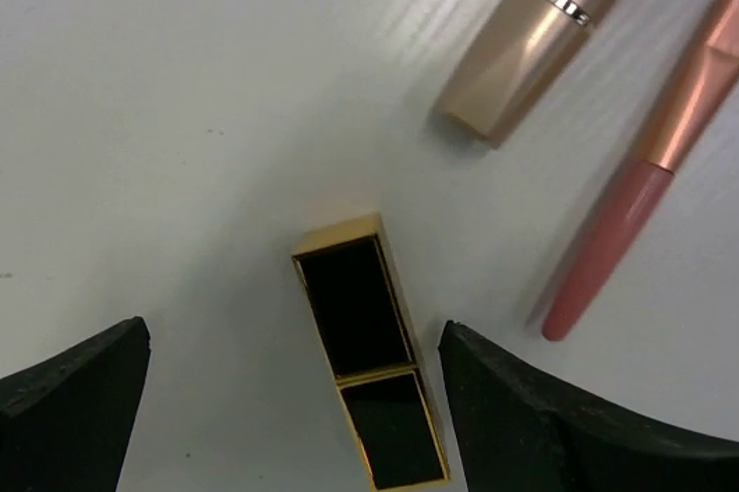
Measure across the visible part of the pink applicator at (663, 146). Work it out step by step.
Physical size ≈ 1.2 cm
Opposite edges: (640, 132), (684, 158)
Size in the image = √((684 - 640)² + (158 - 132)²) = 51 px
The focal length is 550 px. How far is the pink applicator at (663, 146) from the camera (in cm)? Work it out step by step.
Depth = focal length × physical size / size in the image = 550 × 1.2 / 51 = 12.9 cm
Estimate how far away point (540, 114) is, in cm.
13.8
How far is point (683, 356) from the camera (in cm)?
15.2
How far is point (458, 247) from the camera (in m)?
0.15
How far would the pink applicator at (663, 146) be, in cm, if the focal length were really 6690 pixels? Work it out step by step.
Depth = focal length × physical size / size in the image = 6690 × 1.2 / 51 = 157.4 cm
